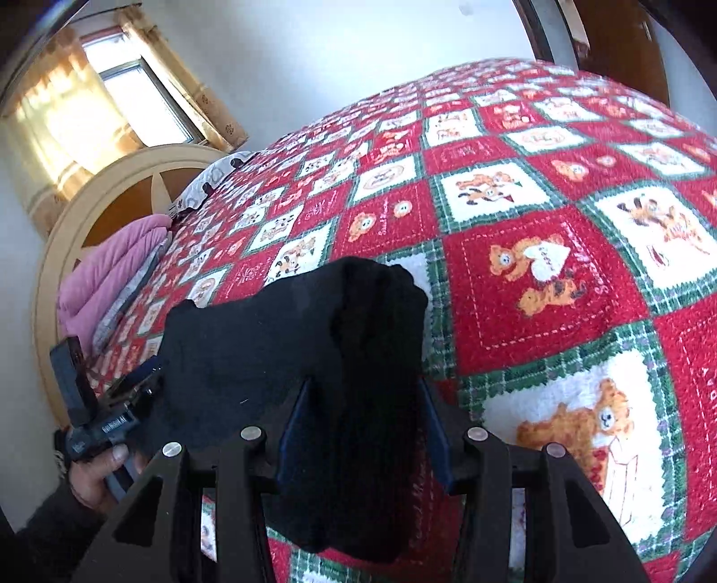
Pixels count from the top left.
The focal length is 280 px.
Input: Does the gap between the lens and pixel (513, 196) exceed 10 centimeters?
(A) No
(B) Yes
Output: B
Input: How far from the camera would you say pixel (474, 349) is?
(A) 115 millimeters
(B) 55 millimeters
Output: A
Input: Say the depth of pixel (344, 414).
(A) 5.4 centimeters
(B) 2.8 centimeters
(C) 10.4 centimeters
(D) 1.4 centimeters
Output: C
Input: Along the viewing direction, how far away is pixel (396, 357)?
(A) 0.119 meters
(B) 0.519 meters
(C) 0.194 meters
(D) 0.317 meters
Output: A
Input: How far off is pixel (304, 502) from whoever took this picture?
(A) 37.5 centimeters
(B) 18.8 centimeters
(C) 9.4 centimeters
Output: C
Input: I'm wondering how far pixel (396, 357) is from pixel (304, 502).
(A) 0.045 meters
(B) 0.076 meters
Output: B
